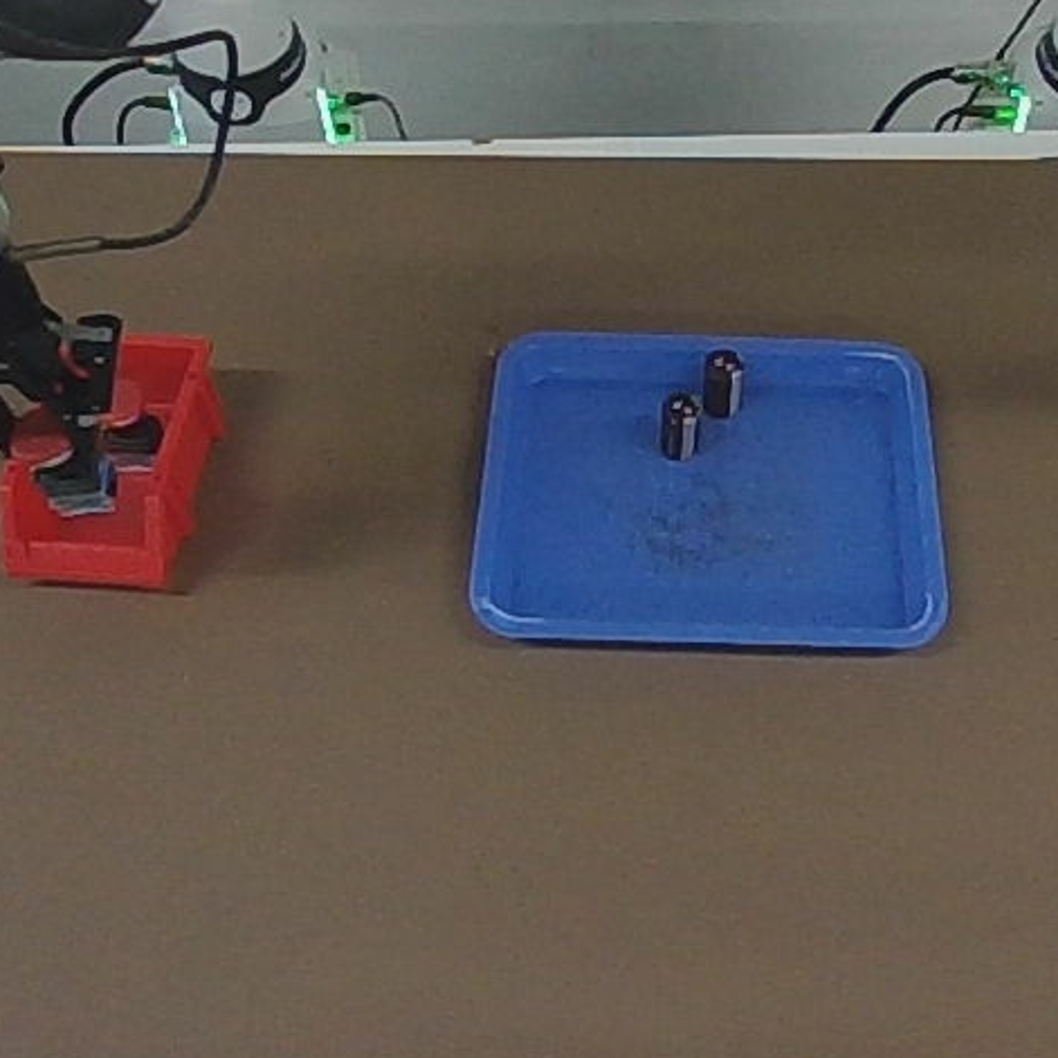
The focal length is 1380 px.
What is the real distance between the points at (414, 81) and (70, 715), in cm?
123.5
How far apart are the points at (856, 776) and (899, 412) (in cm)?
29.2
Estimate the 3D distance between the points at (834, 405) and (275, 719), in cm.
47.7
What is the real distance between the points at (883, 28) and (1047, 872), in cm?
133.8
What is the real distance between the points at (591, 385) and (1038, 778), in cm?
44.4
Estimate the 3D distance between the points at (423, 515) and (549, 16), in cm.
105.9
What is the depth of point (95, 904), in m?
0.86
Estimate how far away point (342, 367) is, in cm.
110.1
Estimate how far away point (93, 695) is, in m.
0.94
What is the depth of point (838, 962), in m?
0.85
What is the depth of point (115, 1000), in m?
0.82
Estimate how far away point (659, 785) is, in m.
0.91
